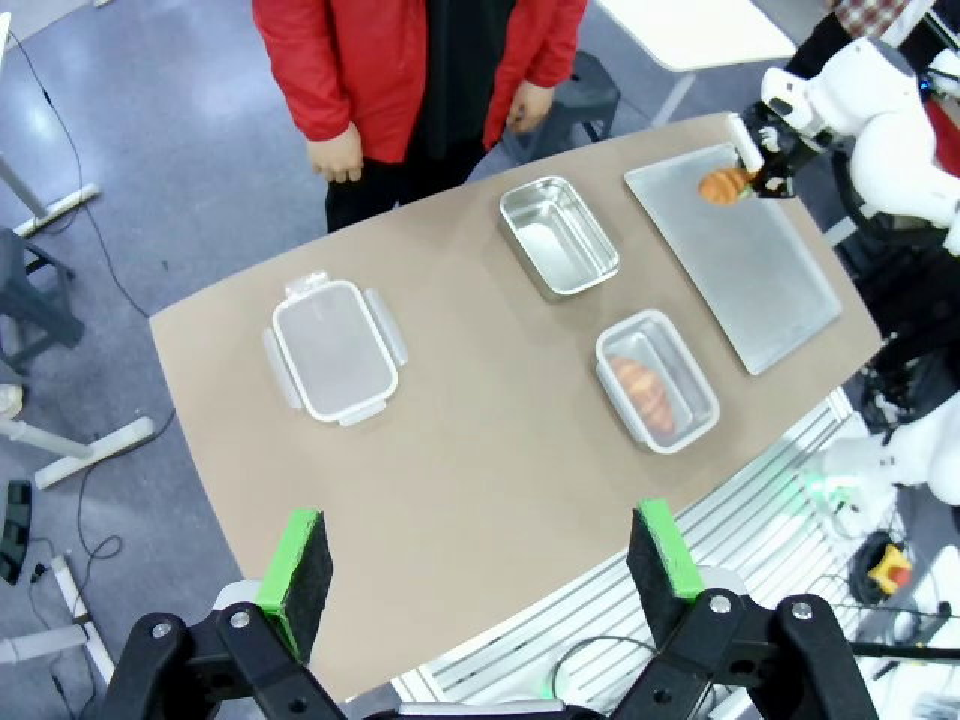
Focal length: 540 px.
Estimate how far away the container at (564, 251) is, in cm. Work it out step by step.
Real span: about 18.6 cm
Edges: (522, 186), (589, 287)
Span in pixels = sqrt((589 - 522)^2 + (287 - 186)^2) = 121 px
Depth = focal length * real span / span in pixels = 540 * 18.6 / 121 = 83.0 cm
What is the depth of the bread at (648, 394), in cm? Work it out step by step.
Real span: about 12.8 cm
Edges: (626, 357), (670, 432)
Span in pixels = sqrt((670 - 626)^2 + (432 - 357)^2) = 87 px
Depth = focal length * real span / span in pixels = 540 * 12.8 / 87 = 79.4 cm
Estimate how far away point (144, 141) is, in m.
1.748
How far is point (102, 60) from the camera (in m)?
1.841
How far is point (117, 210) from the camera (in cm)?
165.3
